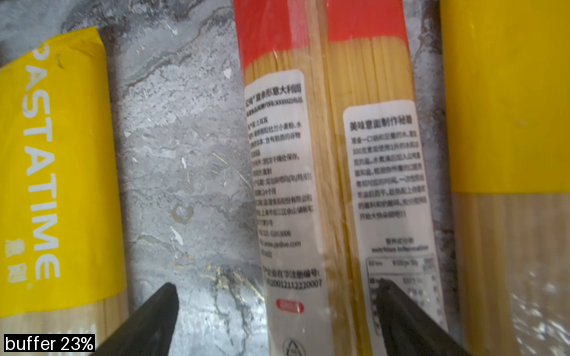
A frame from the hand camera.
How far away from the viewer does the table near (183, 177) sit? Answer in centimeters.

about 13.7cm

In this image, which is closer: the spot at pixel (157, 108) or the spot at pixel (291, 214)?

the spot at pixel (291, 214)

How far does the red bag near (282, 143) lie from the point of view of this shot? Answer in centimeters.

about 10.3cm

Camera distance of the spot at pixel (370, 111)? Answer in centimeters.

about 9.8cm

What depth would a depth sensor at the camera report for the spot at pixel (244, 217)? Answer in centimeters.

about 13.3cm

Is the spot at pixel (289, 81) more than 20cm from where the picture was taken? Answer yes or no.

no

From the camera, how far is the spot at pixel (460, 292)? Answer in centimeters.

about 11.4cm

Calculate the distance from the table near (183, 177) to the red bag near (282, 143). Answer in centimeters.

about 7.2cm

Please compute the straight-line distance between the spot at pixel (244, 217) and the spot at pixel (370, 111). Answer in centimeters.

about 8.6cm

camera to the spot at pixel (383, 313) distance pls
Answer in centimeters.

about 9.7cm

